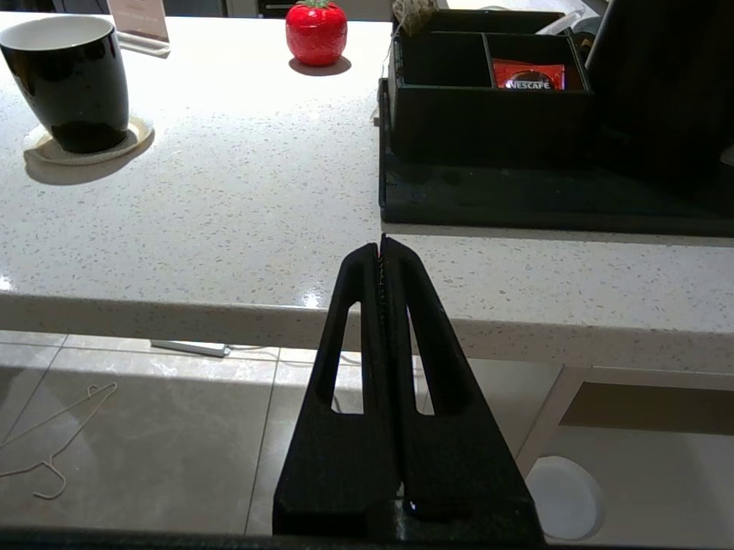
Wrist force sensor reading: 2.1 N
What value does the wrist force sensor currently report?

2.1 N

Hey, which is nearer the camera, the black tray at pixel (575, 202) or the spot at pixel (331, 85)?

black tray at pixel (575, 202)

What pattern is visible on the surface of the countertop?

The countertop is pale with a scattering of small speckles.

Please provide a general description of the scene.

A black gripper with its jaws together points toward a pale countertop holding several objects, including a dark cup and a black organizer. A tiled floor is visible below the edge of the counter, with a wire hanger lying on it.

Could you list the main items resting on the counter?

The counter holds a black cup on a coaster, a red tomato-shaped object, a sign holder, and a black tray with a compartment box containing a red packet.

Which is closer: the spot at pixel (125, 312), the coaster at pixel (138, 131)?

spot at pixel (125, 312)

